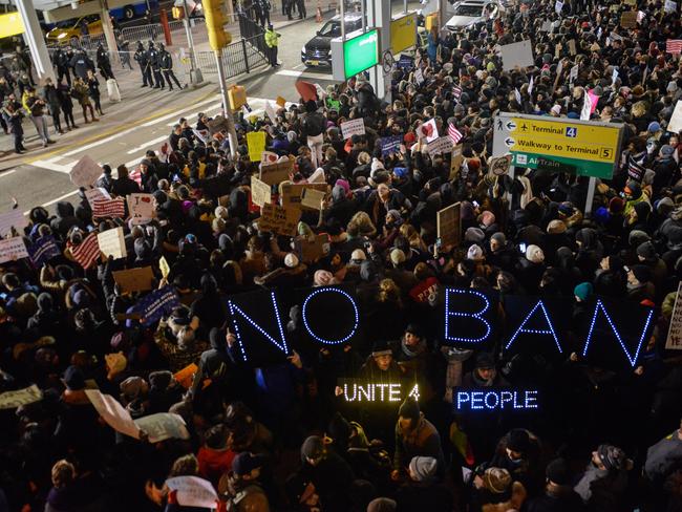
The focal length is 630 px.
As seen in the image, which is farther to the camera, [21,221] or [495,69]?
[495,69]

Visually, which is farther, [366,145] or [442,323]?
[366,145]

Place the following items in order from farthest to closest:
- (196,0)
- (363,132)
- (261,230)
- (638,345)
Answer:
1. (196,0)
2. (363,132)
3. (261,230)
4. (638,345)

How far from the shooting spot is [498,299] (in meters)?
6.05

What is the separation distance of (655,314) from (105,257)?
21.8 ft

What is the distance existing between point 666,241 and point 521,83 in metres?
8.87

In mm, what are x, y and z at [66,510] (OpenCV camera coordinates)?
(-2072, 1921, 4727)

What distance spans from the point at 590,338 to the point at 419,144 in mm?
6229

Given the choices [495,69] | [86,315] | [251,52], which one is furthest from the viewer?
[251,52]

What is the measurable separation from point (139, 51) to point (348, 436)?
2265 cm

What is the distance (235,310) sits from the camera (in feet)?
19.2

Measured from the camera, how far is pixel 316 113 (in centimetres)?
1360

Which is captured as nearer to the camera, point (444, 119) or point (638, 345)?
point (638, 345)

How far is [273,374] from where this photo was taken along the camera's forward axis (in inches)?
243

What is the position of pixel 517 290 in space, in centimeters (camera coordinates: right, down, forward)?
(187, 36, 662)

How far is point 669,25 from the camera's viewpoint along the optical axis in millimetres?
18969

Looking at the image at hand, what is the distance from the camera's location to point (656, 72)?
14.4 metres

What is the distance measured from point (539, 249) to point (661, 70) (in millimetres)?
9873

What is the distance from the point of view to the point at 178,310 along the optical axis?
657 cm

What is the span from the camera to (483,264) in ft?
23.8

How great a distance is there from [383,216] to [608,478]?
5.29 metres

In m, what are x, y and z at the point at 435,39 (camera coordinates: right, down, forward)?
(3.28, -7.49, 21.64)

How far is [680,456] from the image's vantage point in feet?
16.2
